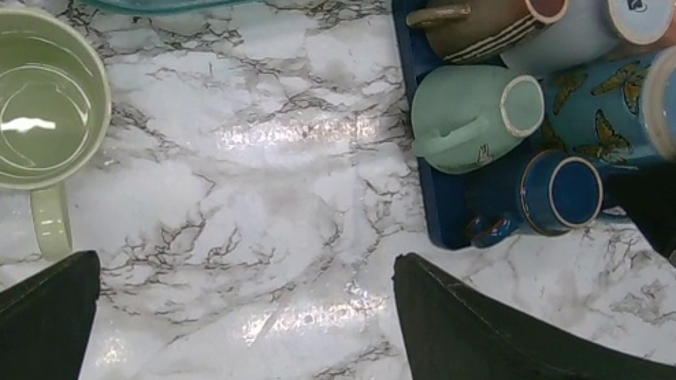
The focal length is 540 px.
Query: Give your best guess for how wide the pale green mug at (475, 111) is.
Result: About 0.091 meters.
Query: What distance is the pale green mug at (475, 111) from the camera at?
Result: About 0.367 meters.
